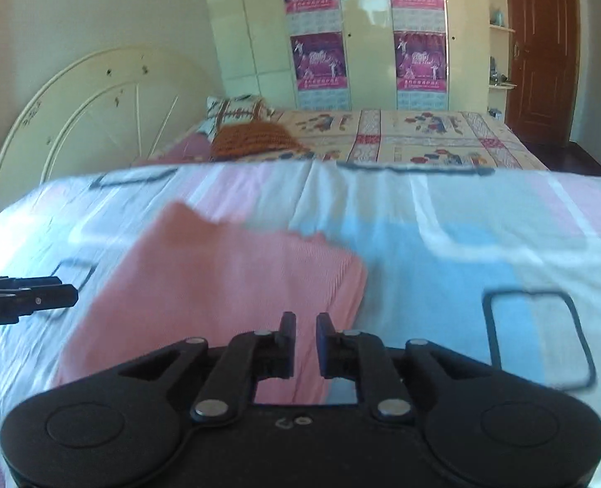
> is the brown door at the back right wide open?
no, the brown door looks shut.
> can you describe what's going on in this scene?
a black gripper is in front of a pink piece of cloth lying on a pastel patterned surface. behind it there's another patterned bed cover with a rust-colored item on it, next to a curved cream headboard. at the back are pale cupboards with pink posters and a brown door.
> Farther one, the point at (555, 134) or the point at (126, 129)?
the point at (555, 134)
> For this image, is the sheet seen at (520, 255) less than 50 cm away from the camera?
yes
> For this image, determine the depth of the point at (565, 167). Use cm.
186 cm
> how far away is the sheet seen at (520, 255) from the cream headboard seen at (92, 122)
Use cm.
152 cm
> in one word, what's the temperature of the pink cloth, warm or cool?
unknown
